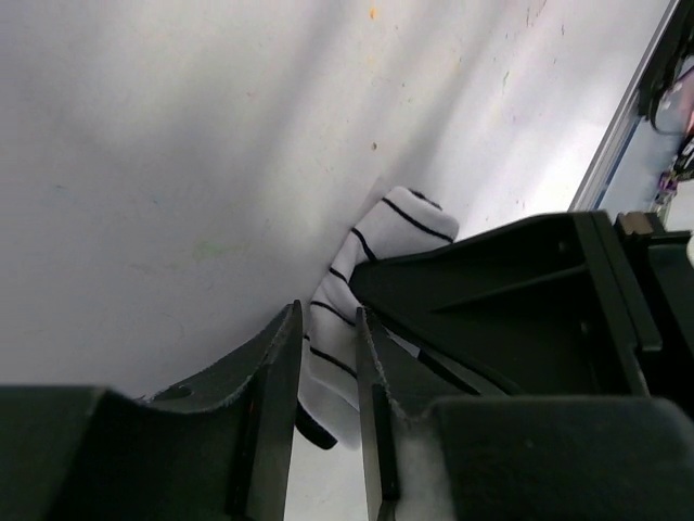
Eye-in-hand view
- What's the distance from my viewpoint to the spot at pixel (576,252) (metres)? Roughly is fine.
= 0.13
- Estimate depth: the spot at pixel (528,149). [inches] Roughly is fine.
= 11
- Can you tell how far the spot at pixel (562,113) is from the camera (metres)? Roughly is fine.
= 0.29
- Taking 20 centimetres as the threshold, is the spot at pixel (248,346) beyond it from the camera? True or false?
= false
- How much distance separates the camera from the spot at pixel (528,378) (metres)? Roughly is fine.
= 0.11
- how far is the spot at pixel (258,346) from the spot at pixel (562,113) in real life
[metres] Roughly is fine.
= 0.28
